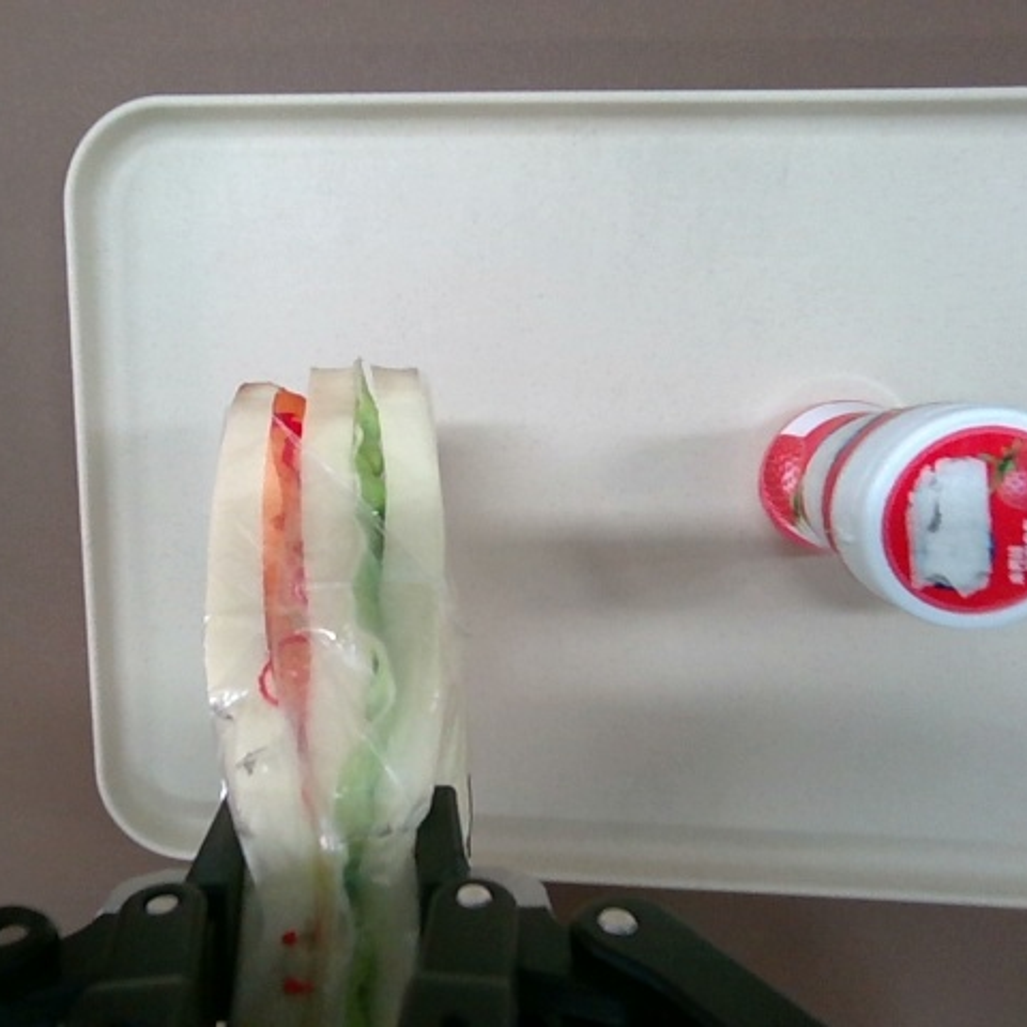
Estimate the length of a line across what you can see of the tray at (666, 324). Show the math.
Actual size ≈ 26.8 cm
Edge pixels: (568, 95), (568, 880)
Size in pixels = 880 − 95 = 785 px
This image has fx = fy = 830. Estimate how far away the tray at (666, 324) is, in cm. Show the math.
Distance from the camera = focal length × actual size ÷ size in pixels = 830 × 26.8 ÷ 785 = 28.3 cm
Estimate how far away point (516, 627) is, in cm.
29.2
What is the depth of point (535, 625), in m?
0.29
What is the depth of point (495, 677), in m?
0.29
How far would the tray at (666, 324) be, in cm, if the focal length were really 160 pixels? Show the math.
Distance from the camera = focal length × actual size ÷ size in pixels = 160 × 26.8 ÷ 785 = 5.5 cm
